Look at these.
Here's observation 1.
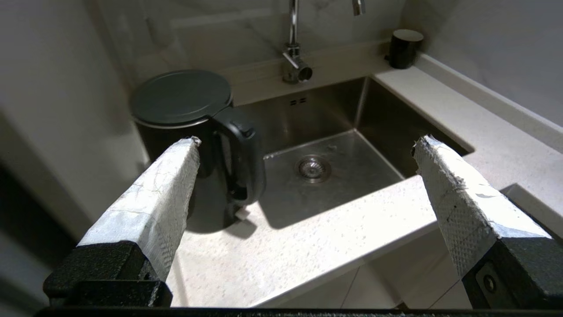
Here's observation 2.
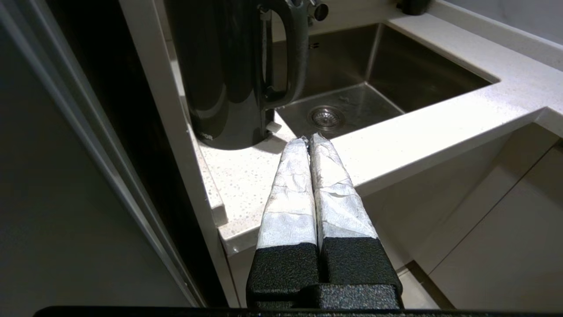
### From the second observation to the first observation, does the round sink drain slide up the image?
no

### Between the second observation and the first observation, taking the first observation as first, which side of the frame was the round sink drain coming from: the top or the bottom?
the bottom

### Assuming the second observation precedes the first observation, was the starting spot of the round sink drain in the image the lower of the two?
no

